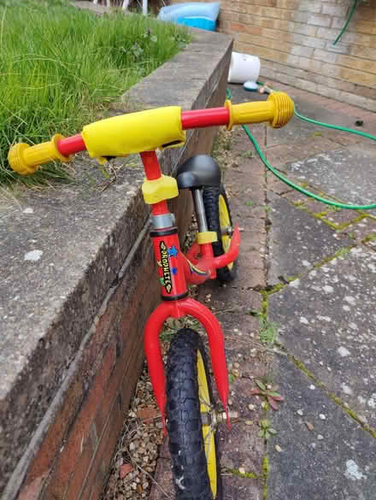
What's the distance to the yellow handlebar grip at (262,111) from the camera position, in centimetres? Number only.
82.8

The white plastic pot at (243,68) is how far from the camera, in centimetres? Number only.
368.3

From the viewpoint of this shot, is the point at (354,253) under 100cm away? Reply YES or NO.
NO

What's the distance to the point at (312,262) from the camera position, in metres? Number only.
1.825

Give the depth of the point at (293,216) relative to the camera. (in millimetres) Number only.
2099

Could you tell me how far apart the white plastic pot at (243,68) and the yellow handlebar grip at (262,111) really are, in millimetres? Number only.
3053

